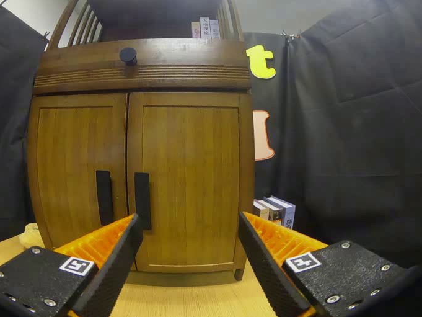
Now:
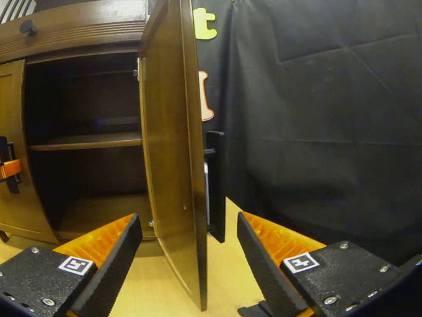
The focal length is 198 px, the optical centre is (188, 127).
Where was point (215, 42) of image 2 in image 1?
[274, 81]
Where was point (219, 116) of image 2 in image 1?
[278, 155]
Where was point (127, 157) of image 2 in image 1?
hidden
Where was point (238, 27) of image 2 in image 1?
[296, 66]
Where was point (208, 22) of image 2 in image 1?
[267, 60]
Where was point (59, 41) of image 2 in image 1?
[165, 78]
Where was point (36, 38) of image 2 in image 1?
[135, 70]
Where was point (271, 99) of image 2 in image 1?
[331, 138]
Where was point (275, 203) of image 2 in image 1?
[328, 234]
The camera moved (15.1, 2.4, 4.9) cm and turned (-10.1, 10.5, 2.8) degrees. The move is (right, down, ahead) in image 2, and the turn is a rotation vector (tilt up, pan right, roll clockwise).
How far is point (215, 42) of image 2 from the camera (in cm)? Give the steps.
In image 1: (274, 81)
Lens distortion: too large to triangulate
Depth ≈ 115.8 cm
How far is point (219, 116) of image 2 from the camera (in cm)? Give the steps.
In image 1: (278, 155)
Lens distortion: too large to triangulate
Depth ≈ 118.4 cm
